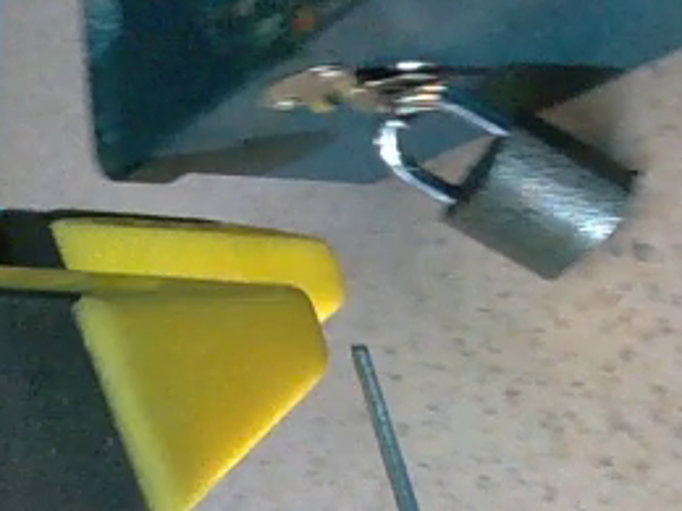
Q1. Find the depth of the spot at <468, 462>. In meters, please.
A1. approx. 0.253 m

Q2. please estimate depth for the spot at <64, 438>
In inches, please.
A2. approx. 5.7 in

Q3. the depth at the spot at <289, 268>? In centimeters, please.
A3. approx. 22.7 cm

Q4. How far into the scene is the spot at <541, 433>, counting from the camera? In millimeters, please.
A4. approx. 231 mm

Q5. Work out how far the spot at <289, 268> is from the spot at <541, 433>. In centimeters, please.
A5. approx. 6.8 cm

